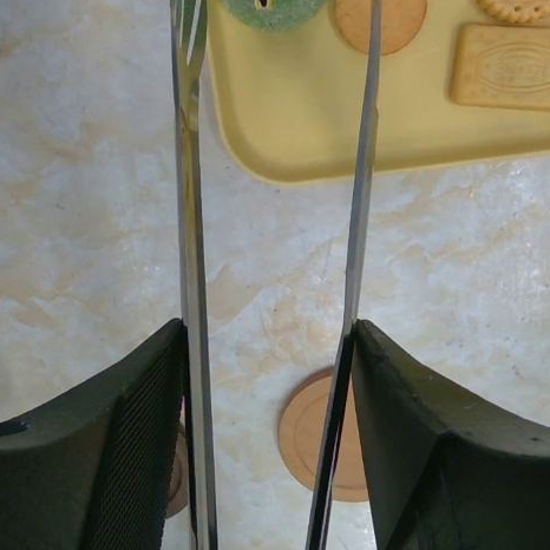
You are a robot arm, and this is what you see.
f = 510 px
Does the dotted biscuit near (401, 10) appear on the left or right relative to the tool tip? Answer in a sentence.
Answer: Relative to the gripper, the dotted biscuit near (401, 10) is on the right.
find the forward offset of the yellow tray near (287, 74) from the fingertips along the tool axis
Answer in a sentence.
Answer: The gripper's remaining advance to be level with the yellow tray near (287, 74) is 15.0 centimetres.
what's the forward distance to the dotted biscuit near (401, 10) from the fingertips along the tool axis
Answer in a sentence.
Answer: Looking down the gripper's axis, the fingertips are behind the dotted biscuit near (401, 10) by 15.6 centimetres.
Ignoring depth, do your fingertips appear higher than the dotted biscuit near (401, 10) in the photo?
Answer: No.
